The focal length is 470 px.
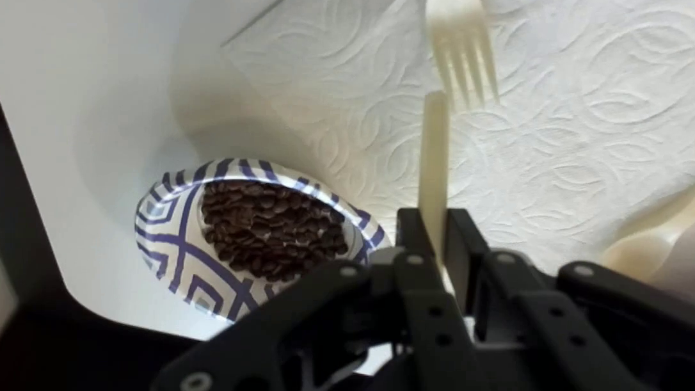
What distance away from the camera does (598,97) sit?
8.56 inches

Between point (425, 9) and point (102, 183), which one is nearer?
point (425, 9)

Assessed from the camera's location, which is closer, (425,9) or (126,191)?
(425,9)

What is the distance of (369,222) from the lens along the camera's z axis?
23.8 centimetres

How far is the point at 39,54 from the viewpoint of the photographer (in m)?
0.233

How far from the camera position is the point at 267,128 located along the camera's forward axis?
9.73 inches

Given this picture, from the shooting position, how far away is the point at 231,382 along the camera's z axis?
84 mm

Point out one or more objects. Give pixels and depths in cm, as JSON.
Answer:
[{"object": "white fork", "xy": [458, 32], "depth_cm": 20.0}, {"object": "white knife", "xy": [435, 147], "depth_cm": 19.0}, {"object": "spoon", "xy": [640, 249], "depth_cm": 26.9}, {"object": "paper napkin", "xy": [574, 154], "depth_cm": 23.9}]

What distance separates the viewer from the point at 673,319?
0.335 ft

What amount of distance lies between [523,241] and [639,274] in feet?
0.233

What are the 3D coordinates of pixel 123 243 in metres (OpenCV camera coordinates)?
(-0.156, 0.034, 0.328)

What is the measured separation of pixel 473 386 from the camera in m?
0.075

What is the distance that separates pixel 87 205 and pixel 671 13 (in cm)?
33.1

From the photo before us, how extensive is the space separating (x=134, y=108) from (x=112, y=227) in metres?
0.107

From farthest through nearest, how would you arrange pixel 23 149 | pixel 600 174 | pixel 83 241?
pixel 83 241 → pixel 23 149 → pixel 600 174

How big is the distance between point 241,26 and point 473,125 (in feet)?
0.393

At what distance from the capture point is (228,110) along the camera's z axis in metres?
0.242

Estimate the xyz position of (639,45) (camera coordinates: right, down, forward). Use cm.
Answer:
(12.4, -6.4, 19.9)
